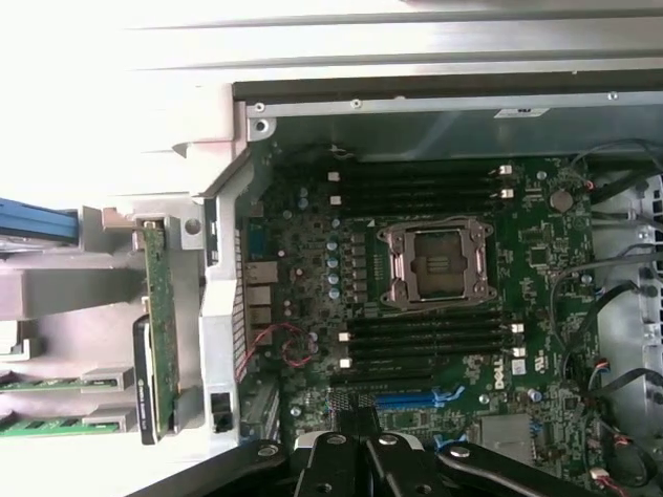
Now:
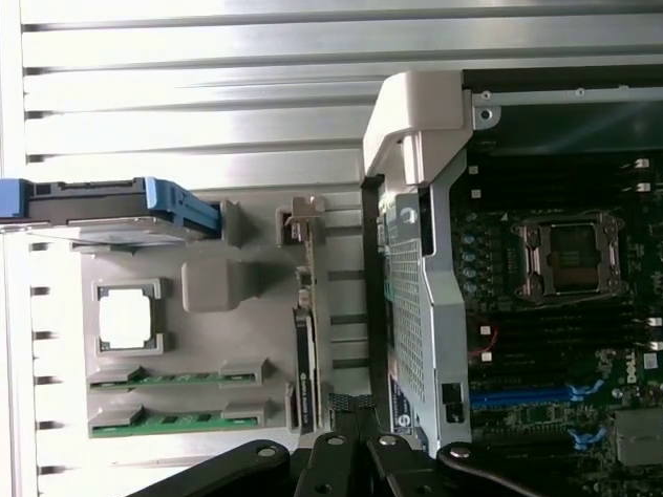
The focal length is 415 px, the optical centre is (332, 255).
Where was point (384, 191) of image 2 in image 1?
hidden
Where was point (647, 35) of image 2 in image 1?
[523, 41]
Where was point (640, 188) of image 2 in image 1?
[503, 194]
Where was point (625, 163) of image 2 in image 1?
[492, 169]
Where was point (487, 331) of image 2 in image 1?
[345, 338]
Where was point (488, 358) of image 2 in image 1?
[346, 364]
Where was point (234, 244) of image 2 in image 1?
[101, 251]
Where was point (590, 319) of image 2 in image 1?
[456, 325]
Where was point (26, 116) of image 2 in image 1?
out of view
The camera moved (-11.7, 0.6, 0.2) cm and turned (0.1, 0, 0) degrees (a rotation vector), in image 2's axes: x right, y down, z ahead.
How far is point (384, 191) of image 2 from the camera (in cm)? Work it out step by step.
In image 1: hidden, so can't triangulate
Estimated depth: about 33.3 cm
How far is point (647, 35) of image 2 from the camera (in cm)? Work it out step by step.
In image 1: (523, 41)
Lens distortion: small
With the camera's turn undone = (523, 41) rotated by (-0.1, 0, 0) degrees = (523, 42)
Parallax in x = 523 - 647 = -124 px
Pixels from centre = 523 - 332 = 191 px
Depth = (focal length * move right - pixels from centre * move ahead) / parallax = (415 * (-11.7) - 191 * 0.2) / (-124) = (-4855.5 - 38.2) / (-124) = -4893.7 / (-124) = 39.5 cm
